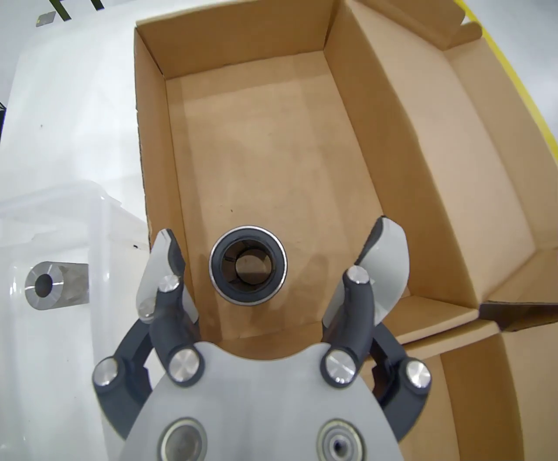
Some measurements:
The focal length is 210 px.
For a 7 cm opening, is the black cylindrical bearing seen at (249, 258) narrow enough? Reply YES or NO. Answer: YES.
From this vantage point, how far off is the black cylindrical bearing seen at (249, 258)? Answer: 19.1 cm.
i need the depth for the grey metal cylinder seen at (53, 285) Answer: 15.0 cm.
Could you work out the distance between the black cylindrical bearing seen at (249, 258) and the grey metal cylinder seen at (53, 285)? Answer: 15.3 cm.
